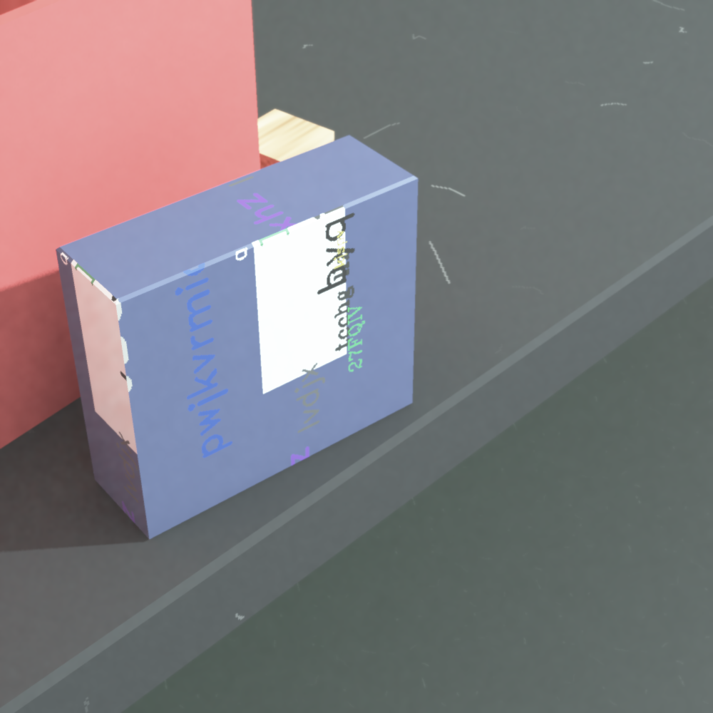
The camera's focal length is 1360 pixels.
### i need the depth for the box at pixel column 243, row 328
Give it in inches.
13.5 in

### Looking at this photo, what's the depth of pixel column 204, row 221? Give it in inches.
13.3 in

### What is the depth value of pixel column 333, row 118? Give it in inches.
21.3 in

